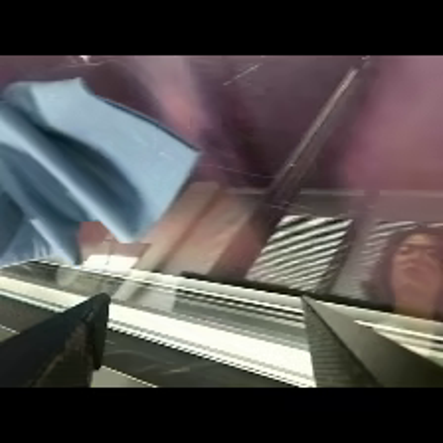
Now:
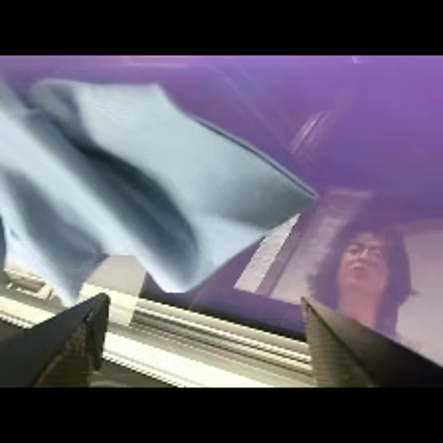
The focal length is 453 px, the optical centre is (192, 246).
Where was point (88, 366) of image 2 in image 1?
on the gripper
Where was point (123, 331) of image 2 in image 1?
[125, 303]
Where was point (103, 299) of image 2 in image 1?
on the gripper
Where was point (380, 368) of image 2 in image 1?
on the gripper
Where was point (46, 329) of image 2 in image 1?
on the gripper
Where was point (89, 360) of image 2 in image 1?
on the gripper
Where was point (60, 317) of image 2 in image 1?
on the gripper
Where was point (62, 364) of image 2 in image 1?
on the gripper
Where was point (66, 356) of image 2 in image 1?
on the gripper
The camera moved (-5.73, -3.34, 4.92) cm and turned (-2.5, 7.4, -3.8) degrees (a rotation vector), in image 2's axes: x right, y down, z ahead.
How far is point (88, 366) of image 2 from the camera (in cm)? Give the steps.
Match in image 1: it moves with the camera, so can't triangulate
Estimated depth ≈ 17.4 cm
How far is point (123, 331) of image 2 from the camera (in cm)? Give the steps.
Match in image 1: (125, 303)
Lens distortion: small
Without the rotation = (125, 303) rotated by (2.5, -7.4, 3.8) degrees = (61, 278)
Disparity in x = 61 - 123 = -62 px
Pixels from centre = 61 - 192 = -131 px
Depth = (focal length × move right - pixels from centre × move ahead) / disparity = (453 × (-5.73) - (-131) × 4.92) / (-62) = (-2595.69 - (-644.52)) / (-62) = -1951.17 / (-62) = 31.5 cm
